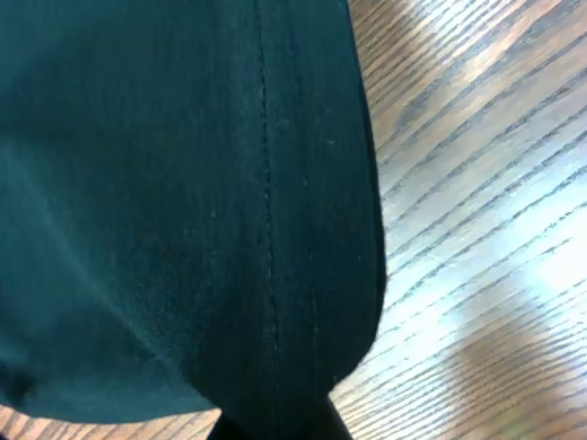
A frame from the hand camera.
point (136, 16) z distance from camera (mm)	201
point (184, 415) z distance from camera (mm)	301
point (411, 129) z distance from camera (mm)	207
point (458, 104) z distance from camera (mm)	200
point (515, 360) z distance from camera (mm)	238
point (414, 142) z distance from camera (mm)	209
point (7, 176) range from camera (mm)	241
